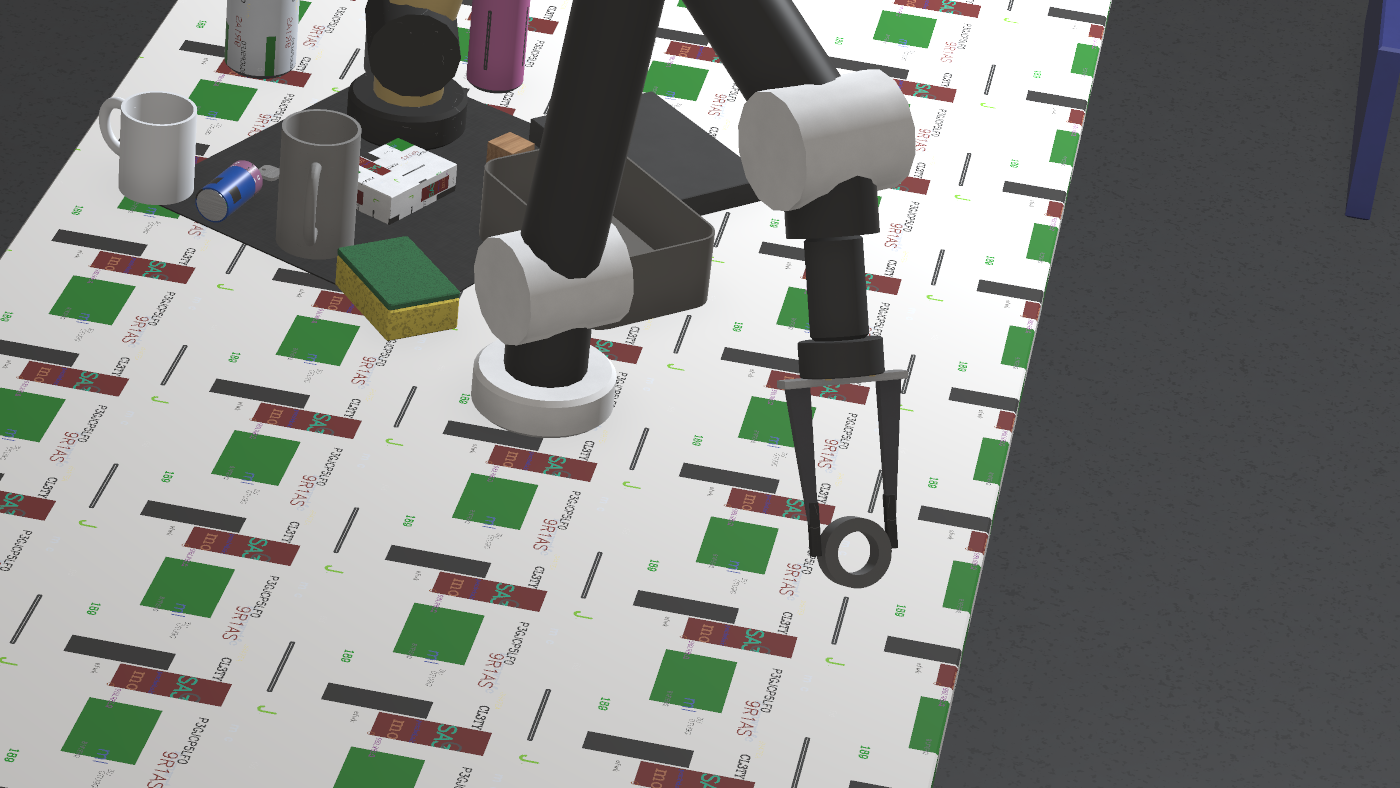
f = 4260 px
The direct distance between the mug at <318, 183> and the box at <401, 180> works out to 0.5 ft.
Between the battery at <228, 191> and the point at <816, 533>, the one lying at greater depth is the battery at <228, 191>.
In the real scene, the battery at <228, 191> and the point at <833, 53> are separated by 2.3 ft, point to point.
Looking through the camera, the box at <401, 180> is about 12.2 ft away.
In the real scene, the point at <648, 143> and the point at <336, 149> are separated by 1.2 ft, point to point.
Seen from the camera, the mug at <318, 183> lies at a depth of 11.8 ft.
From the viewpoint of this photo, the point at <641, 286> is 11.8 ft away.
